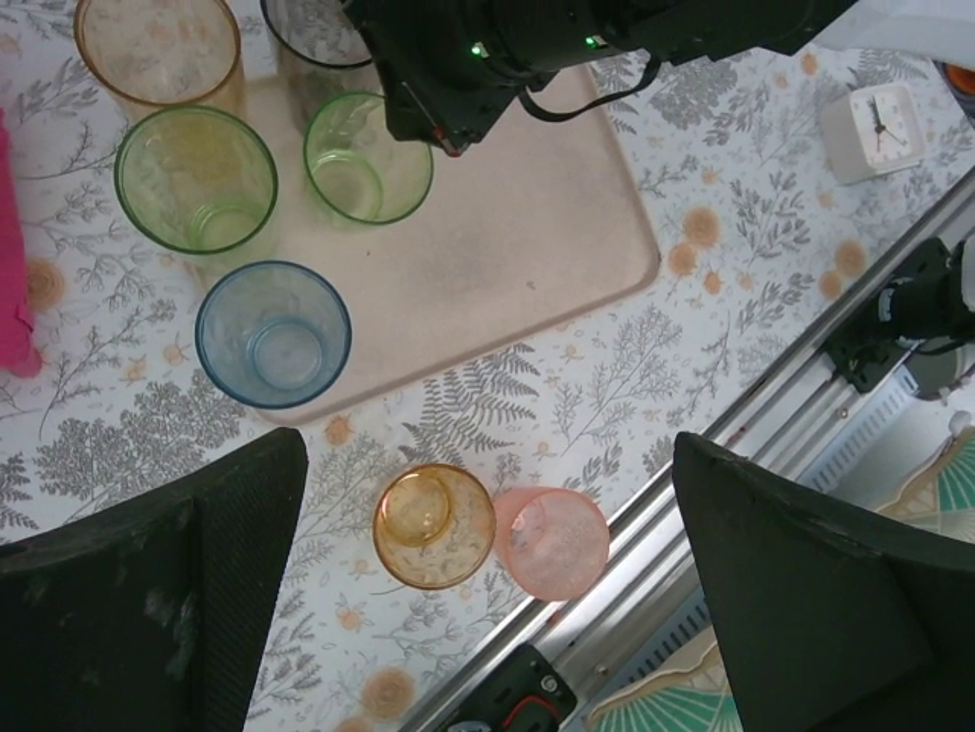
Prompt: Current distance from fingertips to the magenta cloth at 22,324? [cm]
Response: 39.0

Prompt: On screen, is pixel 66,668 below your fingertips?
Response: yes

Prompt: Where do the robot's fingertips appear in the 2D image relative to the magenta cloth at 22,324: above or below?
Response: below

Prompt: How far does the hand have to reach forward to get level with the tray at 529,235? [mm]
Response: 346

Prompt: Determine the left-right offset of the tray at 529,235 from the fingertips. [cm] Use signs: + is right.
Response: 3.6

